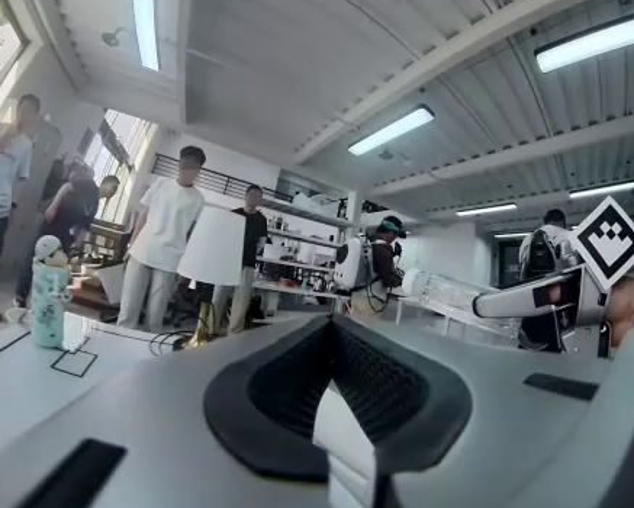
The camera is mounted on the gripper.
Operator: Pixel [406, 129] from pixel [147, 71], distance, in m?
Robot: Straight line: 3.34 m.
Operator: Range to pixel [266, 129], in m?
Robot: Looks like 2.99 m.
Operator: Which one is more in the foreground, pixel [170, 67] or pixel [256, 129]?
Robot: Pixel [170, 67] is closest.
Operator: Depth of pixel [406, 129] from the viewer, in m?
Robot: It's 1.87 m away.
Operator: ok so pixel [247, 28] and pixel [311, 83], which one is further away from the camera in this shot
Robot: Pixel [311, 83] lies farther out.
